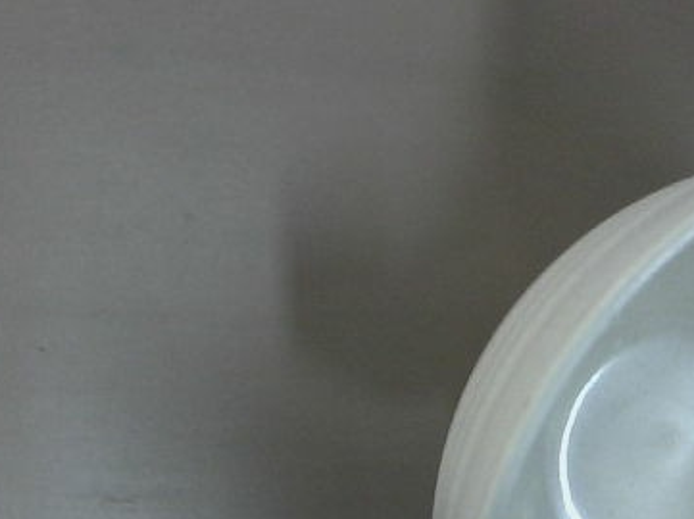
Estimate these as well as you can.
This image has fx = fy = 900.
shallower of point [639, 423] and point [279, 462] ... Point [639, 423]
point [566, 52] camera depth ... 23 centimetres
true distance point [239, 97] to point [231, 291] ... 5 centimetres
